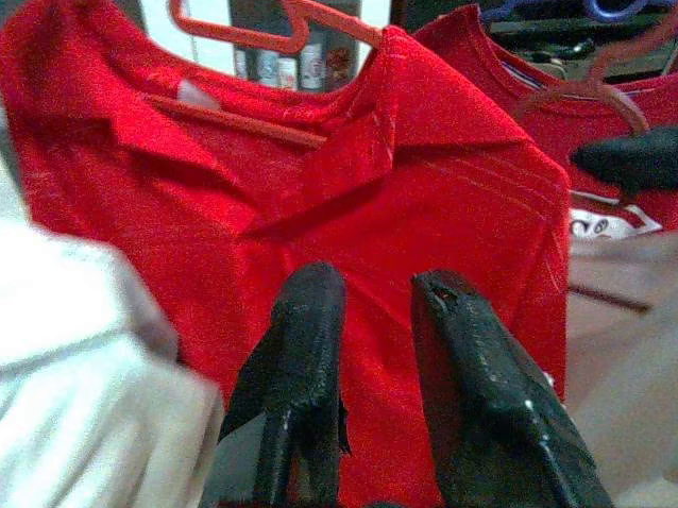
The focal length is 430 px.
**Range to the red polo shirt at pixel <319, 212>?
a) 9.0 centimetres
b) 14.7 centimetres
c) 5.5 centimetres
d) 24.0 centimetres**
d

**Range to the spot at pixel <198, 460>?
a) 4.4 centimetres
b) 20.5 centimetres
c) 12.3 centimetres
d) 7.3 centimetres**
b

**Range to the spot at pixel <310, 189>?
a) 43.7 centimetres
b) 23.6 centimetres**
b

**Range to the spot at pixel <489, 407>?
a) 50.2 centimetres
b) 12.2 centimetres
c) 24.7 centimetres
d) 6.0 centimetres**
d

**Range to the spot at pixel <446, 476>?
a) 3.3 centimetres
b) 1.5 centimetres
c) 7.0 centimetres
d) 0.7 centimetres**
c

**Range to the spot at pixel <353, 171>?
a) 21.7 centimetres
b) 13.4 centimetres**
a

